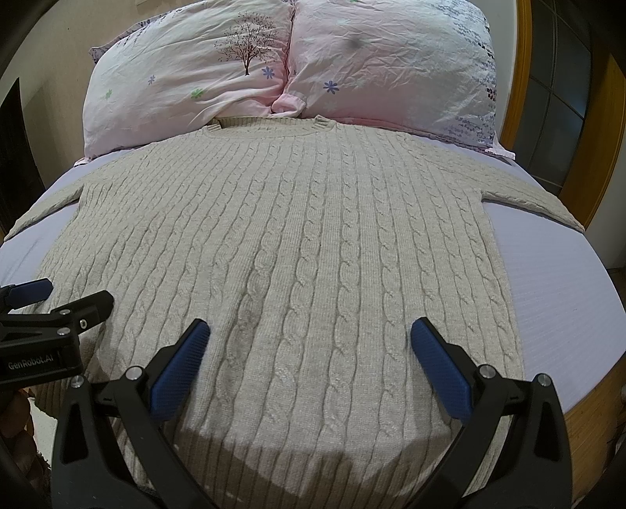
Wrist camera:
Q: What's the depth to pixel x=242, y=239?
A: ~0.157 m
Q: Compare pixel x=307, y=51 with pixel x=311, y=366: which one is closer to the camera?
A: Pixel x=311, y=366
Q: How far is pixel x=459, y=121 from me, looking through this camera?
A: ~0.320 m
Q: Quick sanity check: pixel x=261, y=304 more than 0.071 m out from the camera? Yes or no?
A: Yes
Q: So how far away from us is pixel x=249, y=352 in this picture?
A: ~0.103 m
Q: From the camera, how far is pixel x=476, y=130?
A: ~0.325 m
